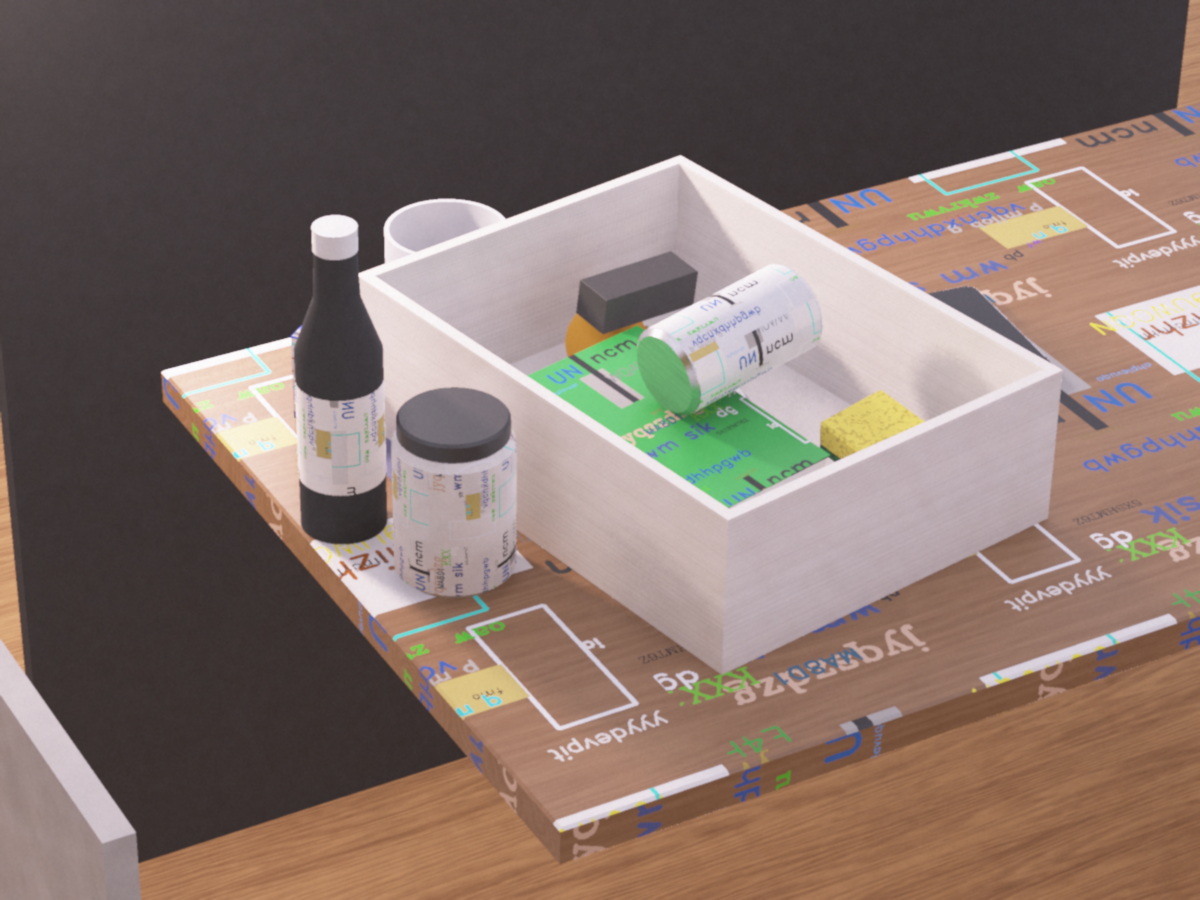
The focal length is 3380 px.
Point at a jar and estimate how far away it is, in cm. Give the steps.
Position in the image: (454, 492)
Edges: (453, 387), (453, 597)
Apparent span = 597 - 387 = 210 px
True span ~ 14.0 cm
Distance = focal length * true span / apparent span = 3380 * 14.0 / 210 = 225.3 cm
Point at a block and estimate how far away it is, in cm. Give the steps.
Position in the image: (636, 292)
Edges: (576, 311), (697, 273)
Apparent span = sqrt((697 - 576)**2 + (311 - 273)**2) = 127 px
True span ~ 9.4 cm
Distance = focal length * true span / apparent span = 3380 * 9.4 / 127 = 250.2 cm
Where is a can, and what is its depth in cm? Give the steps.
Position in the image: (729, 339)
Edges: (645, 384), (814, 295)
Apparent span = sqrt((814 - 645)**2 + (384 - 295)**2) = 191 px
True span ~ 13.4 cm
Distance = focal length * true span / apparent span = 3380 * 13.4 / 191 = 237.1 cm
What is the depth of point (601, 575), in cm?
226.7
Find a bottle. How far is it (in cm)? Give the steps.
Position in the image: (340, 397)
Edges: (295, 381), (383, 378)
Apparent span = sqrt((383 - 295)**2 + (381 - 378)**2) = 88 px
True span ~ 5.9 cm
Distance = focal length * true span / apparent span = 3380 * 5.9 / 88 = 226.6 cm
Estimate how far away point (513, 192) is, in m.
3.026
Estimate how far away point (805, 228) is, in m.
2.456
